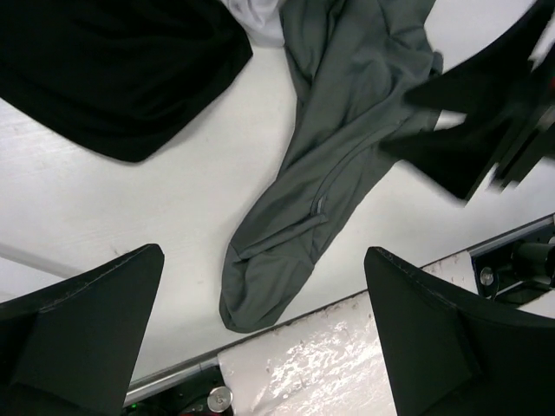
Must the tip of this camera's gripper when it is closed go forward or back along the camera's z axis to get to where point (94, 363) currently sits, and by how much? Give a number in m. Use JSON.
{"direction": "back", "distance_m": 0.055}

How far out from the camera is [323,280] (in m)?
0.445

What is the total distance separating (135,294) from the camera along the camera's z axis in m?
0.123

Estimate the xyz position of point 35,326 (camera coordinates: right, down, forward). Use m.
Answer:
(-0.050, 0.024, 0.071)

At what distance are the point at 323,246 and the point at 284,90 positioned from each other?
8.01 inches

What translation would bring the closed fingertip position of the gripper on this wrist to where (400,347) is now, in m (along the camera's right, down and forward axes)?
(0.046, 0.027, -0.041)

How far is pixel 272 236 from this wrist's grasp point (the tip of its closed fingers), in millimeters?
246

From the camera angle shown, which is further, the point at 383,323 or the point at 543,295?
the point at 543,295

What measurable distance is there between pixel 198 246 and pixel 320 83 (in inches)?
9.58

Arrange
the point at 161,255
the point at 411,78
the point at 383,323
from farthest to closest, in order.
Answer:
the point at 411,78
the point at 161,255
the point at 383,323

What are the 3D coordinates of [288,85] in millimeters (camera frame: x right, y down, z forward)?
(18, -162, 428)

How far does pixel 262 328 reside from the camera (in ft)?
1.354

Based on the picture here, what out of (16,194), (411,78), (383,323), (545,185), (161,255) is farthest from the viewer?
(545,185)

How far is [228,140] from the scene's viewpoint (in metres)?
0.404

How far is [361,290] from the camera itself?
46.7cm

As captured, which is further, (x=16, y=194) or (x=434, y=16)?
(x=434, y=16)

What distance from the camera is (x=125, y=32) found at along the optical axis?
327mm

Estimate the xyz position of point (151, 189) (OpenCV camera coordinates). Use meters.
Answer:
(-0.137, -0.027, 0.377)

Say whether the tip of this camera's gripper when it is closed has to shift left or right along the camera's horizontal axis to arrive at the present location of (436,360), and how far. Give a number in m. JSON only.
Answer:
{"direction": "right", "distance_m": 0.047}

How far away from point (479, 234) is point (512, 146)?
15.61 inches

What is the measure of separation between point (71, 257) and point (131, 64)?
207 mm

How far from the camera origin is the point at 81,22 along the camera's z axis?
311 mm

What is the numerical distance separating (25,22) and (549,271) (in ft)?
2.304

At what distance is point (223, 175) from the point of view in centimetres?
40.3

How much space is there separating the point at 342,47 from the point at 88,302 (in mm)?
421

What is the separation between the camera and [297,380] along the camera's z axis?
16.95 inches

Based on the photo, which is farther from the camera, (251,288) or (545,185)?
(545,185)
